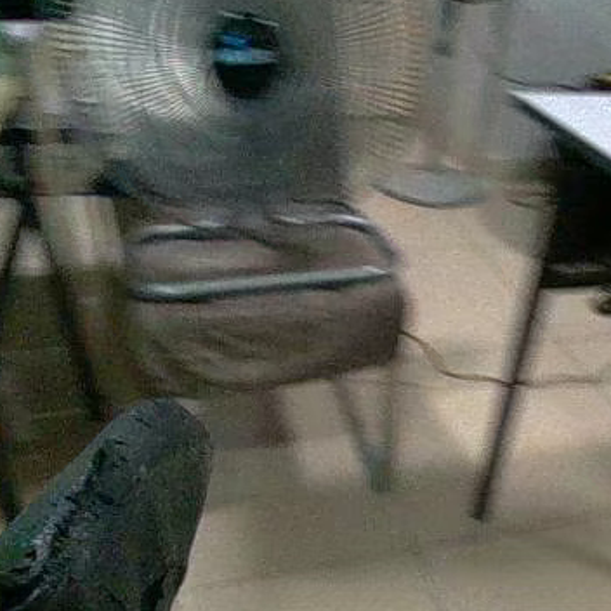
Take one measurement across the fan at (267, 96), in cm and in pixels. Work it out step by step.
Actual span ≈ 42.0 cm
Edge pixels: (66, 96), (419, 96)
Apparent span = 419 - 66 = 353 px
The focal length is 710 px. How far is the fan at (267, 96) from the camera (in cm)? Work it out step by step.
Distance from the camera = focal length · actual span / apparent span = 710 · 42.0 / 353 = 84.5 cm
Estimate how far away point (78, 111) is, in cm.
83.4
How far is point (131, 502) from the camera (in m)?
0.073
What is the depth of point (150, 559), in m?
0.077
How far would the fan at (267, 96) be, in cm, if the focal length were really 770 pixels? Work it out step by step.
Distance from the camera = focal length · actual span / apparent span = 770 · 42.0 / 353 = 91.6 cm
